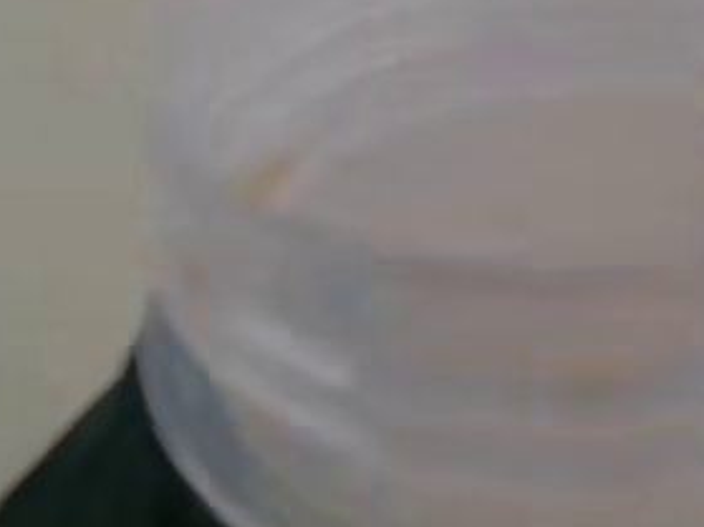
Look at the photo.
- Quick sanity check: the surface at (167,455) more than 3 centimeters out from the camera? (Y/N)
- Y
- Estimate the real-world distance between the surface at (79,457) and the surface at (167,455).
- about 0.7 centimeters
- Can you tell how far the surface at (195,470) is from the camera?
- about 6.9 centimeters
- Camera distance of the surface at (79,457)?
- about 7.0 centimeters
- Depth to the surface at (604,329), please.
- about 8.8 centimeters
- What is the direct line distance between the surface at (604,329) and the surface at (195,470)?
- about 3.9 centimeters
